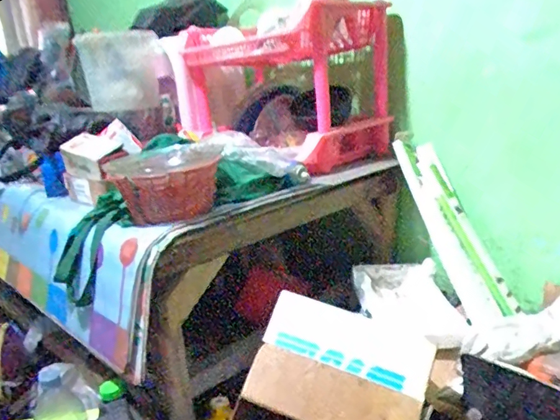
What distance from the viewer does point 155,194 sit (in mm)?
756

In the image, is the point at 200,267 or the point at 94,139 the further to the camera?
the point at 94,139

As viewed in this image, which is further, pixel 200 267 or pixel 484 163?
pixel 484 163

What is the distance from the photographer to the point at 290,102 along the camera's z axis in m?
1.20

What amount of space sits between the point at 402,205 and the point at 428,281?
19.3cm

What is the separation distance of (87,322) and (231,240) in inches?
12.16

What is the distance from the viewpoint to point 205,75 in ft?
3.71

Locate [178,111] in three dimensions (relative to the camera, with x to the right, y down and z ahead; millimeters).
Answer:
(-277, -267, 1281)

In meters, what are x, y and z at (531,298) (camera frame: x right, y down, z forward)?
(0.558, 0.196, 1.059)

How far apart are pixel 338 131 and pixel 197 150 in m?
0.31

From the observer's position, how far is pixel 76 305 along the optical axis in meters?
0.87

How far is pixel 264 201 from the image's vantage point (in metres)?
0.88

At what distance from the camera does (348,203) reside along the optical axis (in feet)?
3.54

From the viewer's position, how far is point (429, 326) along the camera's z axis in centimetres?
104.5

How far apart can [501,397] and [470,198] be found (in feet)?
1.54

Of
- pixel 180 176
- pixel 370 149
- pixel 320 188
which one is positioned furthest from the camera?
pixel 370 149

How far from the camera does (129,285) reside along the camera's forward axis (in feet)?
2.49

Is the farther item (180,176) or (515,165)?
(515,165)

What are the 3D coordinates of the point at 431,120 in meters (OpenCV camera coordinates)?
(0.356, -0.211, 1.119)

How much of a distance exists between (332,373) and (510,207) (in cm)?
59.2

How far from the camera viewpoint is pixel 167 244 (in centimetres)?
74.7

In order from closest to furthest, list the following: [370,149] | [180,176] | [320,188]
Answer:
[180,176]
[320,188]
[370,149]

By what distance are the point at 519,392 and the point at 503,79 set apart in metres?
0.63
